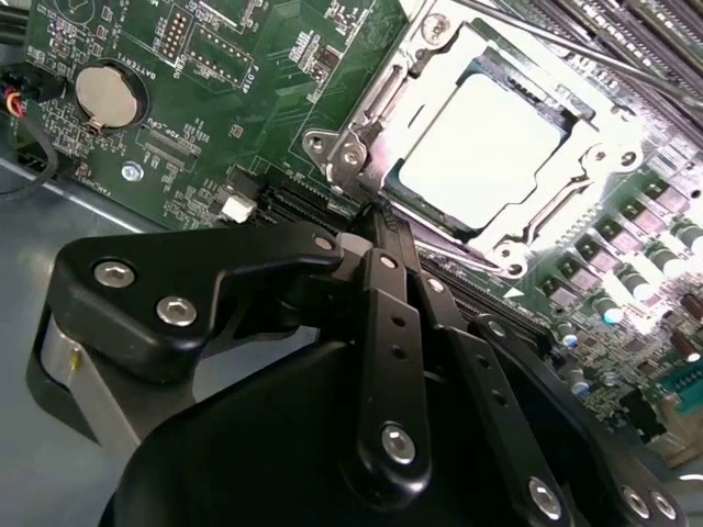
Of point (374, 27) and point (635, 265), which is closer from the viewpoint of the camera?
point (374, 27)

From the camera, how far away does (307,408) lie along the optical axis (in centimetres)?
7.3

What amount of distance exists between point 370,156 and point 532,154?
2.13 inches

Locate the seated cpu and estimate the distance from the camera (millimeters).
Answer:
[478, 148], 144 millimeters

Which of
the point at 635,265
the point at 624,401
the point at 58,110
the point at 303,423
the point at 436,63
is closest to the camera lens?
the point at 303,423

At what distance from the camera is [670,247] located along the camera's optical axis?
17.0 cm

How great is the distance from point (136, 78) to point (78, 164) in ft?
0.14

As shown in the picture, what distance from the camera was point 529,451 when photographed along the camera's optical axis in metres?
0.07

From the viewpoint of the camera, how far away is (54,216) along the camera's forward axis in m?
0.15

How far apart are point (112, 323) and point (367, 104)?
4.10 inches

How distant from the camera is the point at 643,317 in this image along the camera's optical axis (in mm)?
189

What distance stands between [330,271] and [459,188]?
64mm

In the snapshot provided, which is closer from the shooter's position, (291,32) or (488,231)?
(291,32)

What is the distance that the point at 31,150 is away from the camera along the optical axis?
15.1 centimetres

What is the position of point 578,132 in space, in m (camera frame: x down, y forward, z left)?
(-0.042, 0.141, -0.075)

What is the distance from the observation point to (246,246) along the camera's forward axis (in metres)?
0.10

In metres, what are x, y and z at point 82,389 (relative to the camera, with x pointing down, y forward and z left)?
(0.022, 0.073, 0.045)

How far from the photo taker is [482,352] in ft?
0.33
